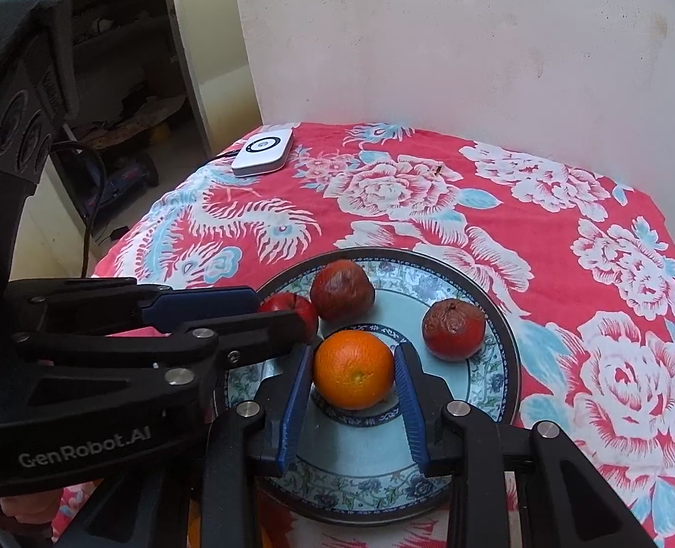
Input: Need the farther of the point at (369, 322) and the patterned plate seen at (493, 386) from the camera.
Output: The point at (369, 322), it's more distant.
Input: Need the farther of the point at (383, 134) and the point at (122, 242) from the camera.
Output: The point at (383, 134), it's more distant.
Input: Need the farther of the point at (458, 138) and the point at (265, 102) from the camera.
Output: The point at (265, 102), it's more distant.
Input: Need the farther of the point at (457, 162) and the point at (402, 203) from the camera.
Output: The point at (457, 162), it's more distant.
